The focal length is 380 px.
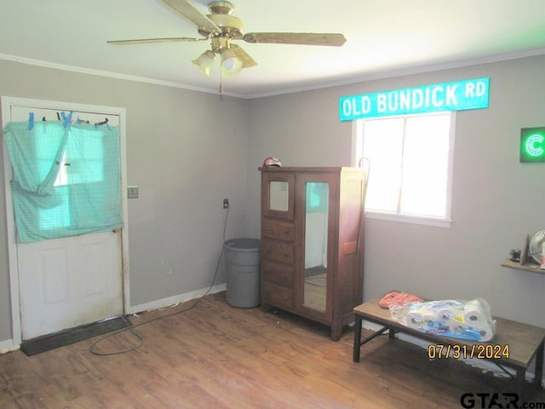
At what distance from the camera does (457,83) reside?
2.90 metres

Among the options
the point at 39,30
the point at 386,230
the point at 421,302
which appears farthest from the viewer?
the point at 386,230

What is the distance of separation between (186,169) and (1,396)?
8.01 ft

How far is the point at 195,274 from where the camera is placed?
14.0 ft

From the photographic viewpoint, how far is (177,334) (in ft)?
11.1

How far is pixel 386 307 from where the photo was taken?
9.68 feet

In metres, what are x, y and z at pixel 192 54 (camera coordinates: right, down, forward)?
(-0.59, -1.11, 2.79)

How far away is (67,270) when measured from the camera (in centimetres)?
335

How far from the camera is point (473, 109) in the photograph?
285 centimetres

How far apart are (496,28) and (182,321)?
133 inches

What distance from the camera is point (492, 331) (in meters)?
2.40

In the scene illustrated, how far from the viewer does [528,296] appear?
2.68 meters

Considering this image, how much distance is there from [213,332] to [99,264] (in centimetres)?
125

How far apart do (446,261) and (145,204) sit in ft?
9.27

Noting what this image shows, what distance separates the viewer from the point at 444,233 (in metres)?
3.05

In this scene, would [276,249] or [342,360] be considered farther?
[276,249]

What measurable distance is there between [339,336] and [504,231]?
156cm

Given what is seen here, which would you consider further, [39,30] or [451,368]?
[451,368]

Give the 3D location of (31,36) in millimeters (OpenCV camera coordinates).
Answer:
(-1552, -1082, 2430)

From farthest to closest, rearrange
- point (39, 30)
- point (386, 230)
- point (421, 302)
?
point (386, 230) > point (421, 302) > point (39, 30)

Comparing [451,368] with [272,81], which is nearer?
[451,368]

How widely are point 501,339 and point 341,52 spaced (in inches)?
86.7

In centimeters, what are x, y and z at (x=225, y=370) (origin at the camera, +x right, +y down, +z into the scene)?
(-35, 123, 282)
